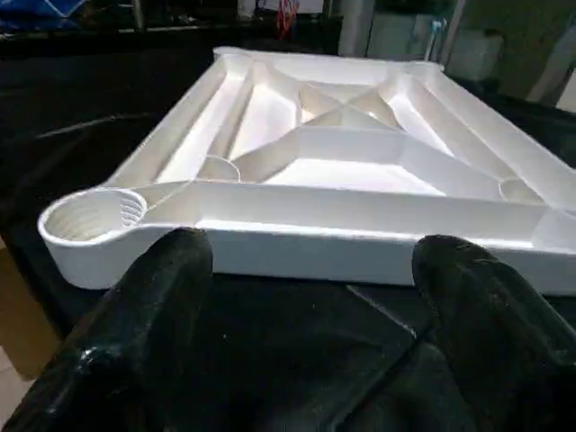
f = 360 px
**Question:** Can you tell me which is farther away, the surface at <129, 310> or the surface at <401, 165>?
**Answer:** The surface at <401, 165>.

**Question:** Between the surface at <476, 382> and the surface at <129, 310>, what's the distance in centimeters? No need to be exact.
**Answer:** 7cm.

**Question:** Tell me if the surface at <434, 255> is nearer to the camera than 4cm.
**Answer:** No.

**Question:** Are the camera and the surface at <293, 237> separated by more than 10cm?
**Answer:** Yes.

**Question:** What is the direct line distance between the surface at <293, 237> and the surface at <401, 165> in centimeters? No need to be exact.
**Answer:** 18cm.

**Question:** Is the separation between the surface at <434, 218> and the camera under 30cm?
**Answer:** Yes.

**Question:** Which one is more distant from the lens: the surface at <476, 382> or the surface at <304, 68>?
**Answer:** The surface at <304, 68>.

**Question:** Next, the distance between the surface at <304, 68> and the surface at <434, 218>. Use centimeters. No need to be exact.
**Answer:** 37cm.

